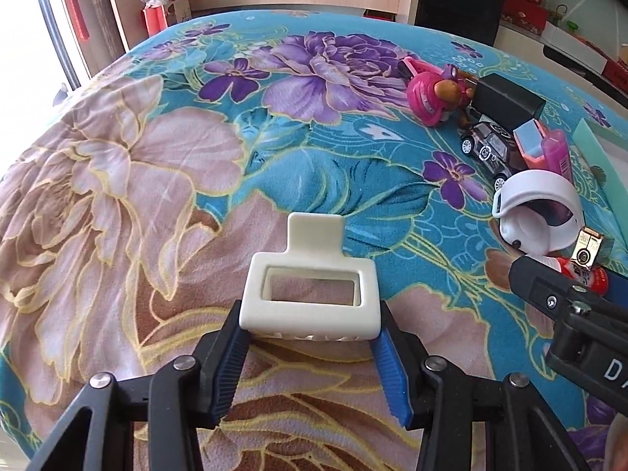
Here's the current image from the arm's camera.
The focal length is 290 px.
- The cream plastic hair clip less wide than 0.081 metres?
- yes
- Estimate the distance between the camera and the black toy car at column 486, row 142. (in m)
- roughly 0.166 metres
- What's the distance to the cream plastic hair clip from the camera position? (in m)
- roughly 0.121 metres
